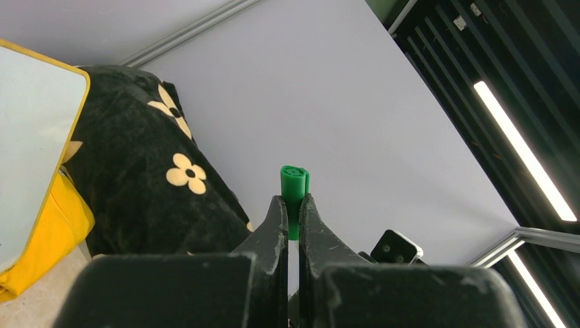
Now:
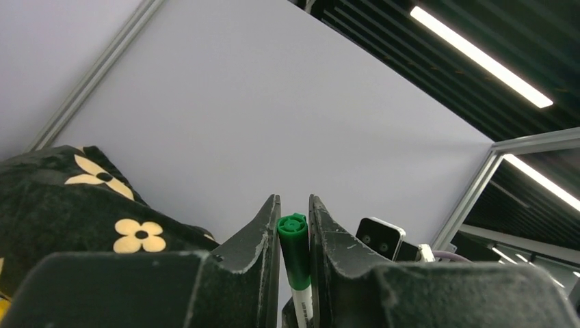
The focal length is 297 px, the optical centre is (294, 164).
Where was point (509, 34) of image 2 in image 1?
[559, 140]
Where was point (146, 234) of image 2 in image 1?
[193, 174]
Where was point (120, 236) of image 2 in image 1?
[174, 166]
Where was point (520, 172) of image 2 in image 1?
[518, 274]
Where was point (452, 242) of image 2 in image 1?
hidden
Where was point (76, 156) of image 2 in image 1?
[159, 86]
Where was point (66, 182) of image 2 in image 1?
[148, 103]
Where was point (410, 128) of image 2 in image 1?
[448, 182]
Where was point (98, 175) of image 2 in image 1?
[170, 109]
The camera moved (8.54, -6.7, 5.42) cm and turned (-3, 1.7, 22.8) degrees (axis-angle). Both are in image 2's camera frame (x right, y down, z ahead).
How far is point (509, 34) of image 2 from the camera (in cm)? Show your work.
Match in image 1: (559, 140)
Lens distortion: small
With the camera's turn undone = (559, 140) rotated by (3, -1.7, -22.8) degrees = (515, 27)
Parallax in y = 27 - 34 = -7 px, too small to triangulate
Depth ~ 177.2 cm
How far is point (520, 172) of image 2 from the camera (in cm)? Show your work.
Match in image 1: (518, 274)
Lens distortion: small
With the camera's turn undone = (518, 274) rotated by (3, -1.7, -22.8) degrees = (524, 165)
Parallax in y = 165 - 172 = -7 px, too small to triangulate
Depth ~ 308.6 cm
